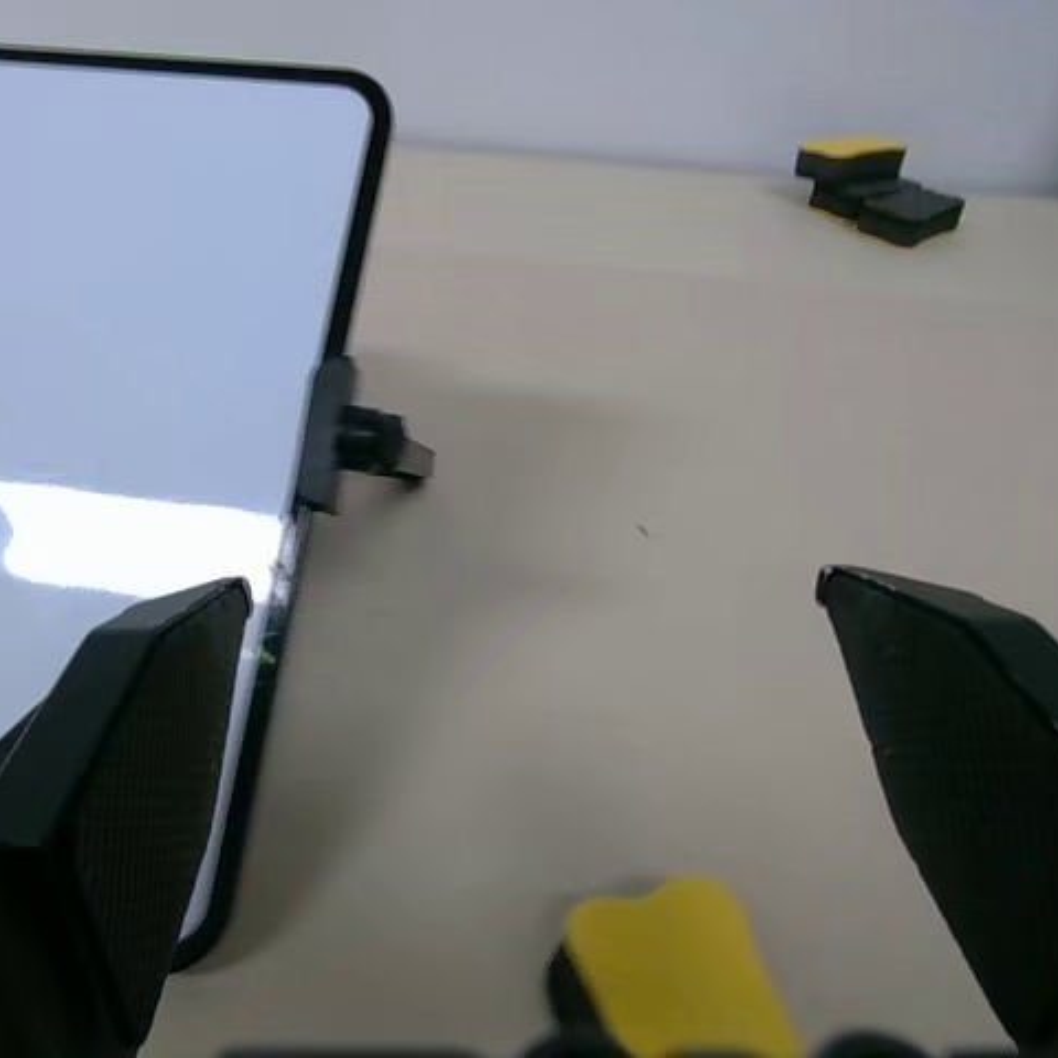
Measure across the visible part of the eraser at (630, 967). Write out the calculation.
Real span ≈ 3.7 cm
Edge pixels: (549, 967), (763, 967)
Span in the image = 763 - 549 = 214 px
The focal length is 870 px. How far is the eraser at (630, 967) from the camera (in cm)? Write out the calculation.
Distance from the camera = focal length · real span / span in the image = 870 · 3.7 / 214 = 15.0 cm
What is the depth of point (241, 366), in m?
0.186
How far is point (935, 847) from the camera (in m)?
0.080
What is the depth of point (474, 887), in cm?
17.4
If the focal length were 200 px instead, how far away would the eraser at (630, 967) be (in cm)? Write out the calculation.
Distance from the camera = focal length · real span / span in the image = 200 · 3.7 / 214 = 3.5 cm
